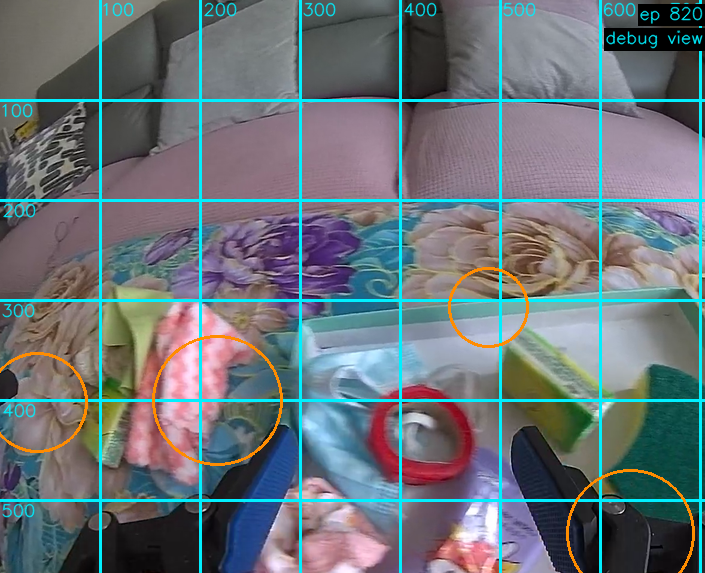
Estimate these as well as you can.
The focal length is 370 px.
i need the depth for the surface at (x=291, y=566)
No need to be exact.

about 12 centimetres

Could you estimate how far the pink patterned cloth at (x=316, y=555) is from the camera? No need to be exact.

about 12 centimetres

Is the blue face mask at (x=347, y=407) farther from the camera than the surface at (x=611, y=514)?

yes

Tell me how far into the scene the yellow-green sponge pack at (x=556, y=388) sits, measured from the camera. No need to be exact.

about 15 centimetres

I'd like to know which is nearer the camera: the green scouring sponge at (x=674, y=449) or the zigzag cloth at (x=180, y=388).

the green scouring sponge

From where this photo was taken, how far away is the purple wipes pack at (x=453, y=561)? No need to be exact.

about 13 centimetres

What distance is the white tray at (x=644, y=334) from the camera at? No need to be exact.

about 21 centimetres

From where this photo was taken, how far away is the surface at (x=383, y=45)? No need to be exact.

about 78 centimetres

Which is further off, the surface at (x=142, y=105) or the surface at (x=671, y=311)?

the surface at (x=142, y=105)

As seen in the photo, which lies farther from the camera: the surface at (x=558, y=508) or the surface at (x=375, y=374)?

the surface at (x=375, y=374)

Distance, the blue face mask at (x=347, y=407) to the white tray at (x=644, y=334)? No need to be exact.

about 22 centimetres

